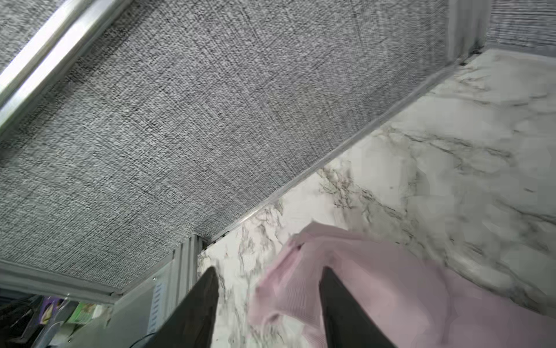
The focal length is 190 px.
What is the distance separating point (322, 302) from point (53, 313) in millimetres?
773

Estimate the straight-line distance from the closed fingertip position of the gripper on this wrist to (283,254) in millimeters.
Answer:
96

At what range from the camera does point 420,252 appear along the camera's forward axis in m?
0.243

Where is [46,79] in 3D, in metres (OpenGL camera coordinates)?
(-0.291, 0.106, -0.253)

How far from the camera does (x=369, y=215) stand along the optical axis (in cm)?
30.1

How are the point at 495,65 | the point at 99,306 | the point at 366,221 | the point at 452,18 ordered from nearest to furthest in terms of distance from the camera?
the point at 366,221 → the point at 495,65 → the point at 452,18 → the point at 99,306

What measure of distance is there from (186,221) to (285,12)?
17.92 inches

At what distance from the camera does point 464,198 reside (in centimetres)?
24.9

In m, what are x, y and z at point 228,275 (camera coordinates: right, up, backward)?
(-0.083, -0.201, -0.387)

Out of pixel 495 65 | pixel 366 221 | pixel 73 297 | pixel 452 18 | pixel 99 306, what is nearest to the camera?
pixel 366 221

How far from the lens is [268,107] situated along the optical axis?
0.382 meters

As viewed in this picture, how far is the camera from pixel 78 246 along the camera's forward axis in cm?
43.9

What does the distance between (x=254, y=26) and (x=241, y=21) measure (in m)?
0.021

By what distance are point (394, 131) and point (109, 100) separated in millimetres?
483

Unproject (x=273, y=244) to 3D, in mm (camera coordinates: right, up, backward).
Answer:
(5, -137, -368)

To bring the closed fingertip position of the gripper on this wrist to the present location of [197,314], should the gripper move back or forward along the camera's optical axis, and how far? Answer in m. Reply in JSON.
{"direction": "back", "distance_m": 0.026}

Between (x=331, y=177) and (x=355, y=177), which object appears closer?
(x=355, y=177)

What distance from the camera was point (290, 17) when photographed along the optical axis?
0.309 meters

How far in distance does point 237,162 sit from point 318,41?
0.873ft

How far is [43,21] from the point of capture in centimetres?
23.6

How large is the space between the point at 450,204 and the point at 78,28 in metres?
0.508

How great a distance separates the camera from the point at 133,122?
0.331 m

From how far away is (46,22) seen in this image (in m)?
0.237

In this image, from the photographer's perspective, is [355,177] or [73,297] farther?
[73,297]

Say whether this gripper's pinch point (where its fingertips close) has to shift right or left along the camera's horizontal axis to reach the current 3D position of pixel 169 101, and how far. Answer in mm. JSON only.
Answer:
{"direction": "left", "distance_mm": 168}

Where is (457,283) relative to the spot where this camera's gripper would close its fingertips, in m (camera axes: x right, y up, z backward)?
(0.206, -0.068, -0.118)

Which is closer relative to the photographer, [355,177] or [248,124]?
[355,177]
